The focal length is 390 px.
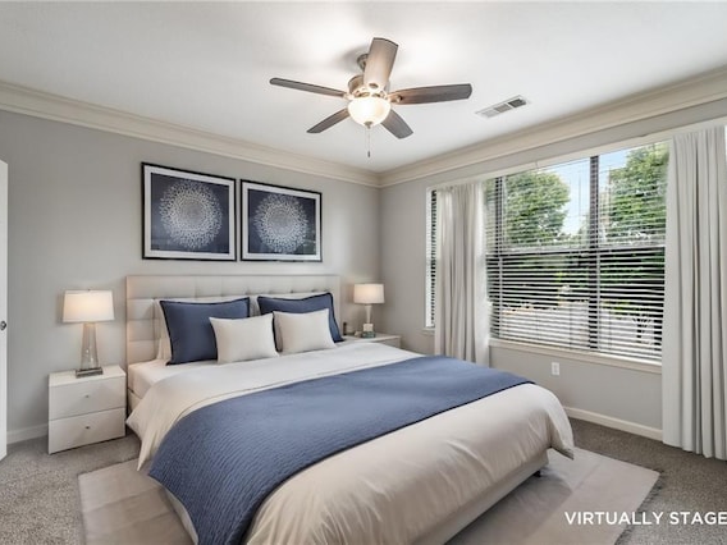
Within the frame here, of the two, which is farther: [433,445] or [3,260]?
[3,260]

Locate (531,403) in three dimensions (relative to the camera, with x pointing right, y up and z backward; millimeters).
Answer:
(985, -769, -2338)

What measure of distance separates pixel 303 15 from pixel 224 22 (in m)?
0.45

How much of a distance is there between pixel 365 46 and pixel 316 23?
13.9 inches

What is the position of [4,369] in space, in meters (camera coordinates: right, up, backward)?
(-2.44, -0.66, -2.62)

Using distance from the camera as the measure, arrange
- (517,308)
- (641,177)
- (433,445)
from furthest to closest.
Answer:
(517,308) > (641,177) > (433,445)

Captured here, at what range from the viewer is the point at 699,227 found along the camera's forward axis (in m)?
2.86

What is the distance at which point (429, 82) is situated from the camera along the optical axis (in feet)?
9.27

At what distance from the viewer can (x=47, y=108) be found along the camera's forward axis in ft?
9.87

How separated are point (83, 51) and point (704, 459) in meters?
4.88

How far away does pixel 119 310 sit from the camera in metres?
3.36

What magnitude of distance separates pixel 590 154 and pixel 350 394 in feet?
9.58

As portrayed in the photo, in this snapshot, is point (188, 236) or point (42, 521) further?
point (188, 236)

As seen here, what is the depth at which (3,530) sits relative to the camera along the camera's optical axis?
6.34ft

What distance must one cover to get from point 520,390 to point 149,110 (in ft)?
11.7

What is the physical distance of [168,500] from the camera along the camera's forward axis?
2.22 meters

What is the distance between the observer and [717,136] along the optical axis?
9.15 ft

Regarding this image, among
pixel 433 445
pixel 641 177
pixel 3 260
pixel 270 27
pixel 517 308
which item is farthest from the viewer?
pixel 517 308

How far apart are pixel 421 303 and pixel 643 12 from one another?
3.33 m

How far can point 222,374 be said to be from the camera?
8.73 feet

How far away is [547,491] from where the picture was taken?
2.36m

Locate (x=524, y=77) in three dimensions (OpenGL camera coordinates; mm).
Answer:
(1120, 1365, -2787)

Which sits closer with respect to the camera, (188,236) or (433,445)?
(433,445)
